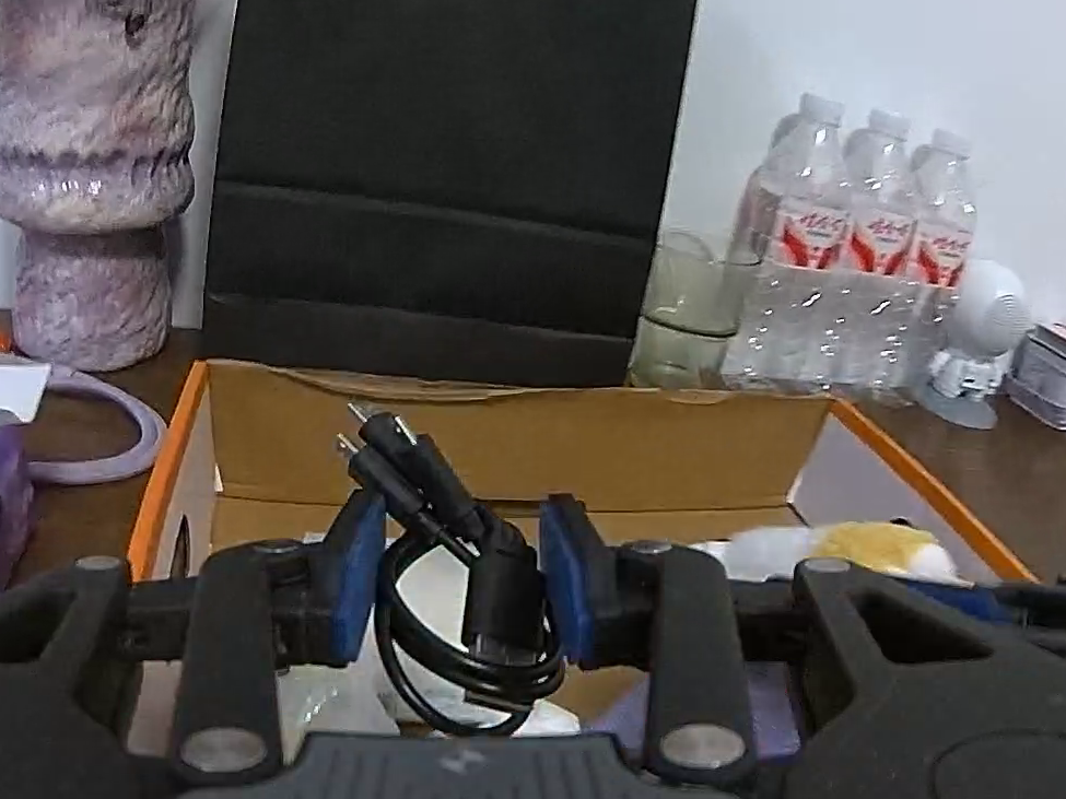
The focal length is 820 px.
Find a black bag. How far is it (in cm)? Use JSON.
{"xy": [455, 71], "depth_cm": 43.6}
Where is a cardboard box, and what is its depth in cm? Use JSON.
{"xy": [686, 466], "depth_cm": 41.1}
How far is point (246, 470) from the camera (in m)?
0.374
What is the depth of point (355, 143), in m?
0.442
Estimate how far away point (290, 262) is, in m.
0.455
